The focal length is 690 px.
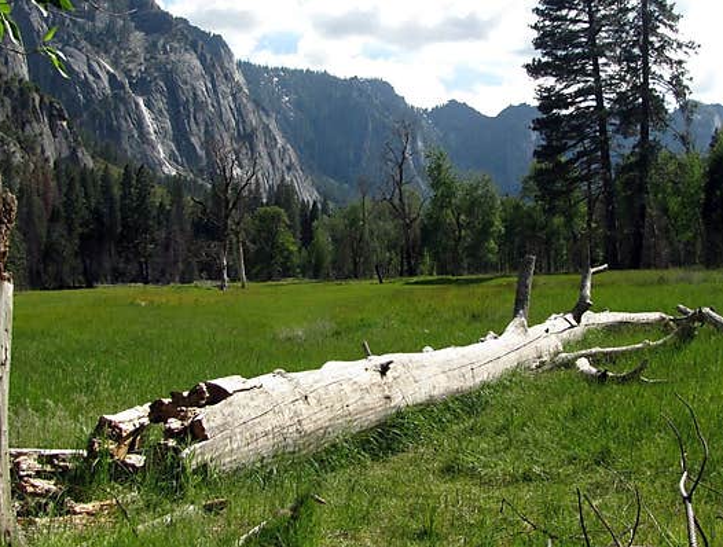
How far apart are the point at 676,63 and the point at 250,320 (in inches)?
1124

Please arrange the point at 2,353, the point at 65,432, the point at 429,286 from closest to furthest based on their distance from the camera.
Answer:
the point at 2,353
the point at 65,432
the point at 429,286

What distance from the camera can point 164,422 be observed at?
6.24m

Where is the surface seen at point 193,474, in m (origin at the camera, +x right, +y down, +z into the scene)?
(-1.32, 1.60, 5.50)

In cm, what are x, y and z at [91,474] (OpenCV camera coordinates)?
(-207, 157, 546)

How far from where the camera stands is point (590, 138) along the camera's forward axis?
38.8 metres

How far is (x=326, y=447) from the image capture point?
21.7 ft

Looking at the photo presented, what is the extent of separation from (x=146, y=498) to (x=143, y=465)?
1.27ft

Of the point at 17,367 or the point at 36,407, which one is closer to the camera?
the point at 36,407

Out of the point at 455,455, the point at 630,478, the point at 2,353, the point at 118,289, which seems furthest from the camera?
the point at 118,289

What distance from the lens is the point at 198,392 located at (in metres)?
6.30

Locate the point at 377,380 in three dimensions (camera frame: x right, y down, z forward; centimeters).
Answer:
(18, 112, 715)

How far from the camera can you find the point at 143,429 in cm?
611

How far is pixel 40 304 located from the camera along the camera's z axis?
117 feet

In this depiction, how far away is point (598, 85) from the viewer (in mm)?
38330

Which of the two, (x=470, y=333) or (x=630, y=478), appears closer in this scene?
(x=630, y=478)

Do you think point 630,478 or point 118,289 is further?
point 118,289

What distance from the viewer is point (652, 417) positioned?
6.24 metres

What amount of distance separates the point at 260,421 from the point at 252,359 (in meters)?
7.21

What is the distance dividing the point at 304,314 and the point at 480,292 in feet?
21.3

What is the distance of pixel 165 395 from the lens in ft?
32.1

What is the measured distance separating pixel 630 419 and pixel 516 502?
1.88m

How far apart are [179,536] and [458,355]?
4776 millimetres
